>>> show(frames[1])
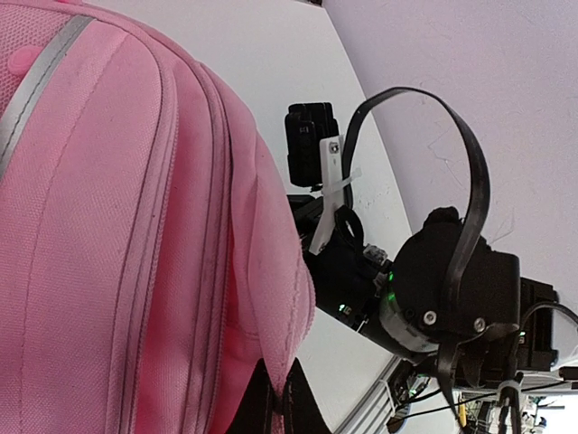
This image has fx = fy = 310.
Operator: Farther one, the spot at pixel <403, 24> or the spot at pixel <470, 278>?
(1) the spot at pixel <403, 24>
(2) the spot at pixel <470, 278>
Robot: (1)
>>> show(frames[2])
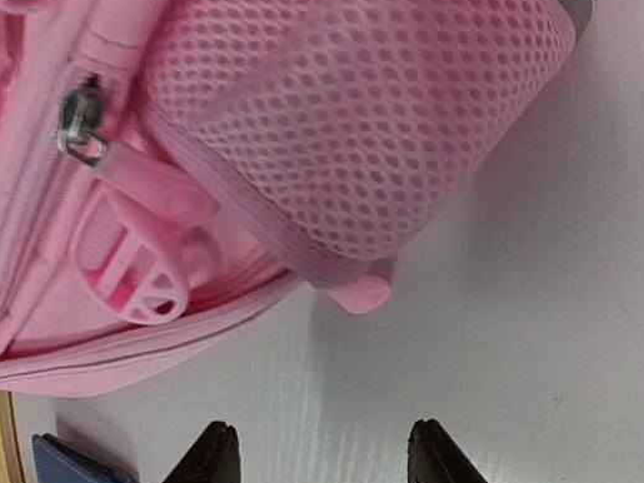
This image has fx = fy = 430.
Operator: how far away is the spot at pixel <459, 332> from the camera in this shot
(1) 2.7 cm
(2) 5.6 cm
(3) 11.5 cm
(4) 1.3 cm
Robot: (3)
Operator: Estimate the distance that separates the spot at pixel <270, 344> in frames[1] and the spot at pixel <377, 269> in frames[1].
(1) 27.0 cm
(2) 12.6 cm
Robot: (2)
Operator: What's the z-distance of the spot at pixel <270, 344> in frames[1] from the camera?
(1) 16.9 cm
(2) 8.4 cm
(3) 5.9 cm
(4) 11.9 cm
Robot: (2)
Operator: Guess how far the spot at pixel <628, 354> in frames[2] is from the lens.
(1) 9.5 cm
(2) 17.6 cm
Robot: (1)
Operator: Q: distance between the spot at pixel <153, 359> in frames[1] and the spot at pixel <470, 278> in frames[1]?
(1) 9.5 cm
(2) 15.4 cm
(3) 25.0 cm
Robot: (2)
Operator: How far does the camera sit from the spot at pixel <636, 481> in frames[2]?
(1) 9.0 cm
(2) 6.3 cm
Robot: (1)
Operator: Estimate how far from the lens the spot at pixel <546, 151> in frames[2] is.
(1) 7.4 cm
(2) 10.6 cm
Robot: (2)
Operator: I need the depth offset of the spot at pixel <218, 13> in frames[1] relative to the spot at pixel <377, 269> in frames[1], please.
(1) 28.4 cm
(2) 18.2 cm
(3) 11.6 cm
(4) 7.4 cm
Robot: (2)
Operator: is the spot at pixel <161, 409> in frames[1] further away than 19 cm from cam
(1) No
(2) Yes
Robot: (1)
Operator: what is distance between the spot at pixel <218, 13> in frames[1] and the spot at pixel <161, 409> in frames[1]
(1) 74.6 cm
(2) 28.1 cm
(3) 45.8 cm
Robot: (3)
